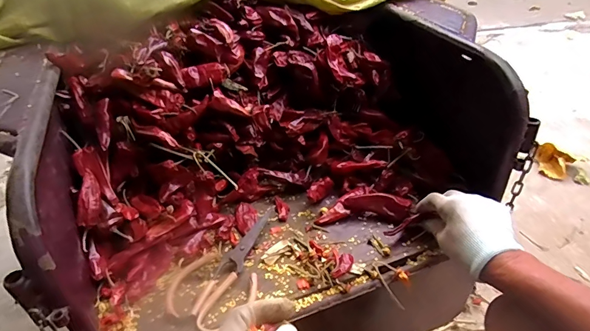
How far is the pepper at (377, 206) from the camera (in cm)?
56.9
